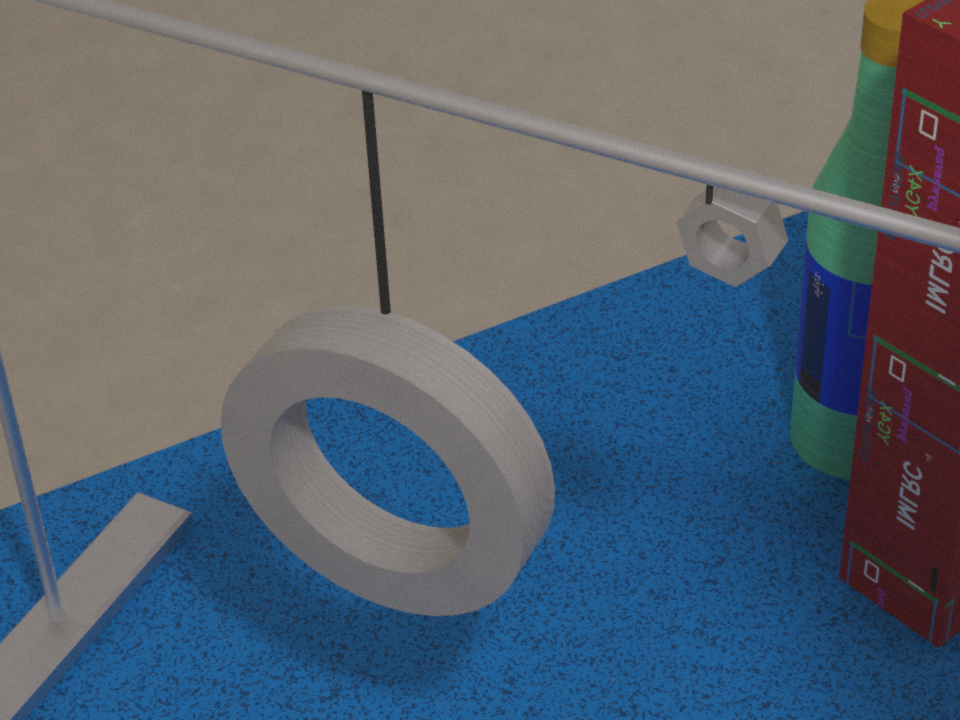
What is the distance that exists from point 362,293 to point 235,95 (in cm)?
46.6

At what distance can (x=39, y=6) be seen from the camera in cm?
296.6

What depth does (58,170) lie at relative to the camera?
8.727ft

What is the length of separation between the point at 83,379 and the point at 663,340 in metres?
1.420

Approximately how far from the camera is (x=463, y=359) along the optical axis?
665mm

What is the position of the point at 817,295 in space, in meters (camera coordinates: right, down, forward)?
(0.147, -0.028, 0.905)

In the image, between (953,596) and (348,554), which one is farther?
(953,596)

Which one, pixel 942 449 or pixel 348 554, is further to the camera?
pixel 942 449

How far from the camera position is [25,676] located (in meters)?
0.870

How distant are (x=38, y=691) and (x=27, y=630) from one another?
32mm

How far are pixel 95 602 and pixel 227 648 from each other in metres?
0.061

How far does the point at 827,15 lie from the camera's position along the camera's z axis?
287.4cm

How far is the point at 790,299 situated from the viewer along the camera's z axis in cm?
105.8

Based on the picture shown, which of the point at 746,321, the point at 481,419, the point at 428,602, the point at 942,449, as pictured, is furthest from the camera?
the point at 746,321

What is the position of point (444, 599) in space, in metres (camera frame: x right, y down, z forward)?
(-0.012, 0.082, 0.713)

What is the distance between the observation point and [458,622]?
35.45 inches

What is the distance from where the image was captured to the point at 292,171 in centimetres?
264.0

